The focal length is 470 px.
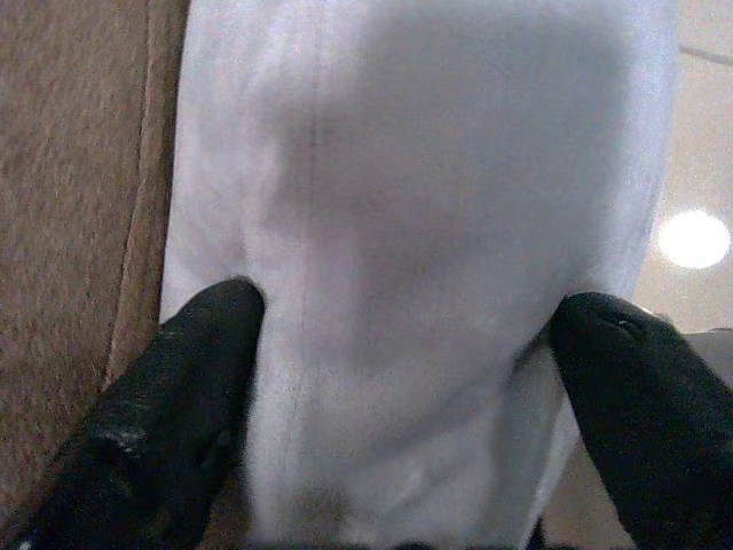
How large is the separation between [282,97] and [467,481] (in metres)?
0.084

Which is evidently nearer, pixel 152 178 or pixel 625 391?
pixel 625 391

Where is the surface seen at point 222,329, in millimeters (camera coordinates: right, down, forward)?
(-25, 9, 78)

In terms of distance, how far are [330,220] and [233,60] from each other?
0.031m

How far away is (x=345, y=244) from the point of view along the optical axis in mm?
80

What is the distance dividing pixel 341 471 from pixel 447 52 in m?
0.073

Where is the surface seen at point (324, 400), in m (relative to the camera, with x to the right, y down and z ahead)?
(-0.008, 0.023, 0.085)

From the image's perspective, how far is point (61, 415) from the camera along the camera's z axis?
0.288ft

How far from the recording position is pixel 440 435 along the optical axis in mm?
96

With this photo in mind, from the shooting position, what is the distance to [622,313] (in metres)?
0.084

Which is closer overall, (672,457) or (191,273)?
(672,457)

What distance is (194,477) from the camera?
0.221 feet

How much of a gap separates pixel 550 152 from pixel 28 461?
109mm

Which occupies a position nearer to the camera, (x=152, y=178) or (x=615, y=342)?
(x=615, y=342)

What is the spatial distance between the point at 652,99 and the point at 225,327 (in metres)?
0.093

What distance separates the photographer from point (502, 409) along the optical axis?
102 millimetres

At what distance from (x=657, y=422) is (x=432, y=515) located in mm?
48

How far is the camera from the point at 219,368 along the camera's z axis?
7.6 centimetres

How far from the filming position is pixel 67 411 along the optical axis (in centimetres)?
8.8

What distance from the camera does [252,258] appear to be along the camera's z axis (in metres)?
0.091

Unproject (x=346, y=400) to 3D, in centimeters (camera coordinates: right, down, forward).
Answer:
(-0.4, 2.3, 8.5)
